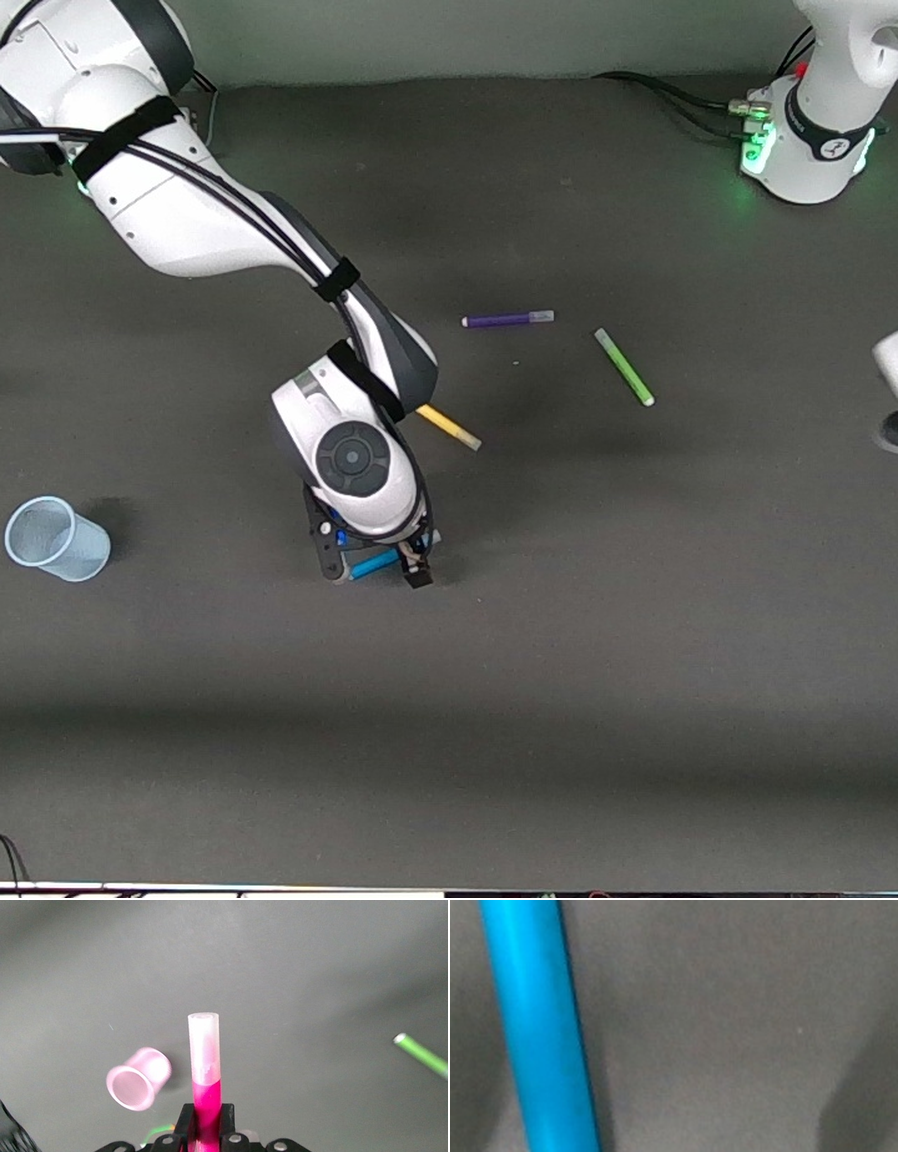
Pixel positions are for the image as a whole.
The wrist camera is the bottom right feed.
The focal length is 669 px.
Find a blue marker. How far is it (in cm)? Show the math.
Position in the image: (530, 1037)
Edges: (505, 1040), (579, 1026)
Size in the image = √((579 − 505)² + (1040 − 1026)²) = 75 px
True size ≈ 1.5 cm
Distance = focal length × true size ÷ size in the image = 669 × 1.5 ÷ 75 = 13.4 cm
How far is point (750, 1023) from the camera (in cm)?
14.6
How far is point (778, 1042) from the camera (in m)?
0.147
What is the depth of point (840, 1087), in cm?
14.9
